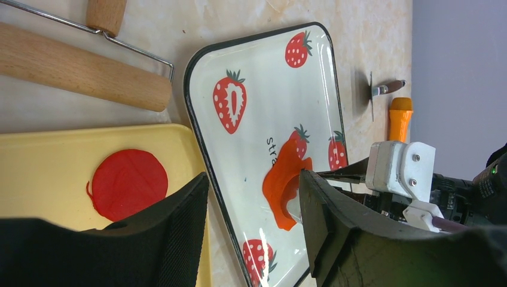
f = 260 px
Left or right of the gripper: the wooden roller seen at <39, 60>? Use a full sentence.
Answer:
In the photo, the wooden roller seen at <39, 60> is found to the left of the gripper.
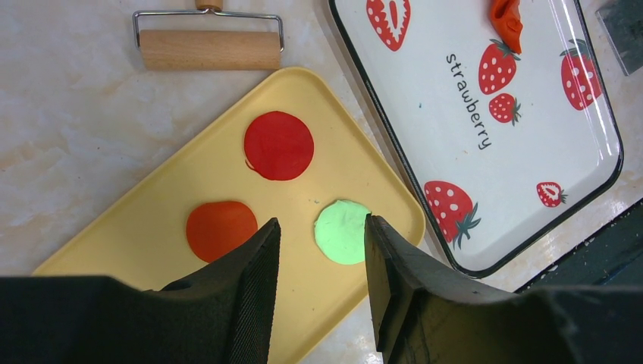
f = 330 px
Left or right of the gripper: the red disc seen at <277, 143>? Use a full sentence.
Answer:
In the photo, the red disc seen at <277, 143> is found to the left of the gripper.
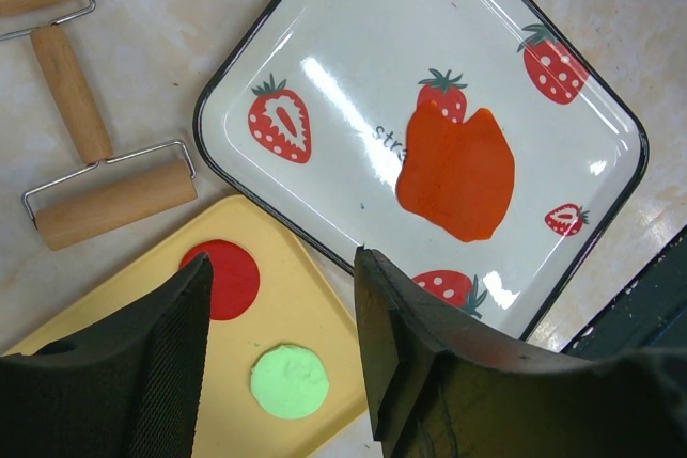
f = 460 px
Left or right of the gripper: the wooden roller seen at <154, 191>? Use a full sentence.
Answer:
In the photo, the wooden roller seen at <154, 191> is found to the left of the gripper.
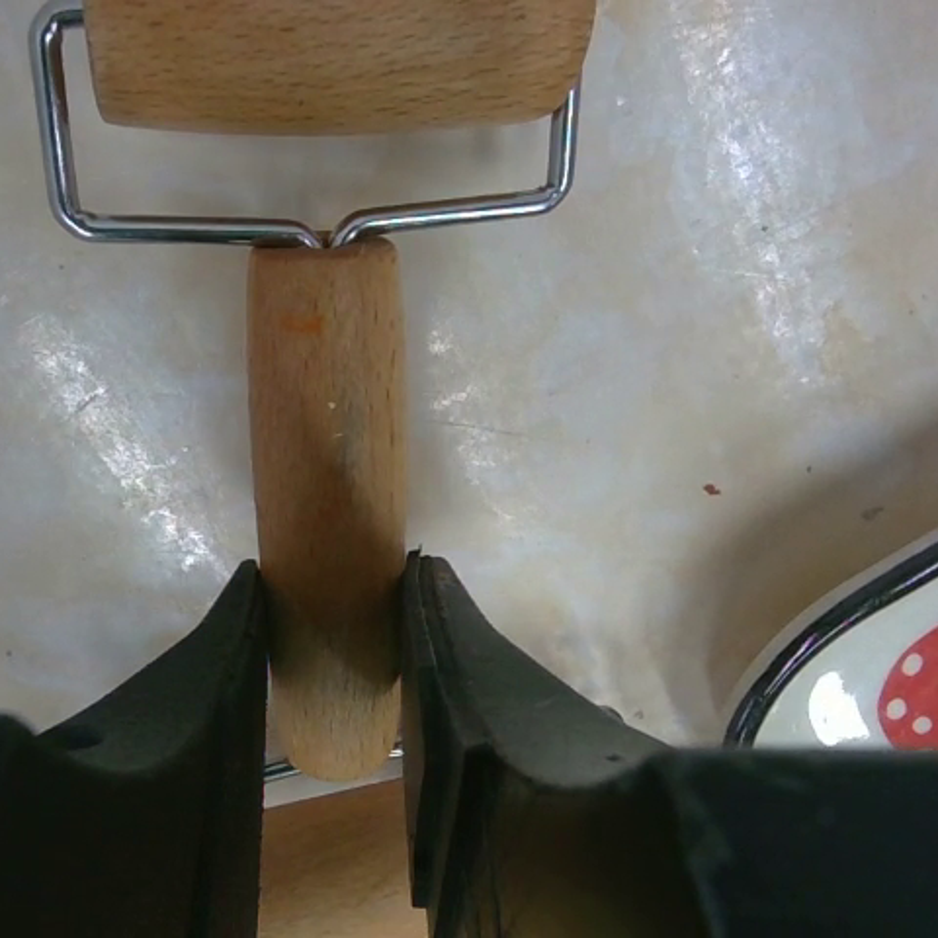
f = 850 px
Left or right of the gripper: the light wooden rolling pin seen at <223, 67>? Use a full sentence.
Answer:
In the photo, the light wooden rolling pin seen at <223, 67> is found to the left of the gripper.
